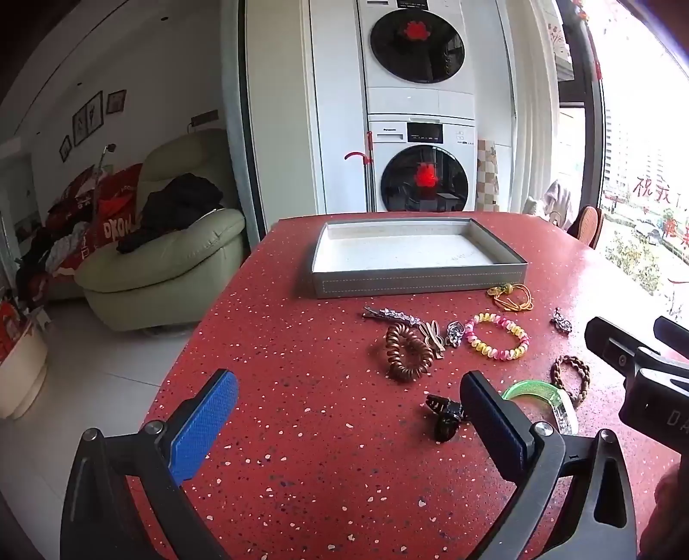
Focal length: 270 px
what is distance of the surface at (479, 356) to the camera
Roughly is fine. 9 in
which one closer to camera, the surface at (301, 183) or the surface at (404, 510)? the surface at (404, 510)
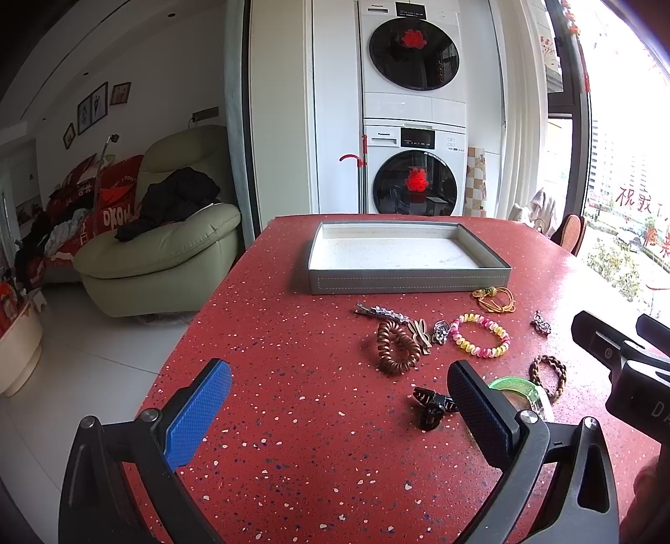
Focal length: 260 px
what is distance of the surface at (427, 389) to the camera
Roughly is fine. 8 in
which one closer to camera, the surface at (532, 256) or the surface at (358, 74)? the surface at (532, 256)
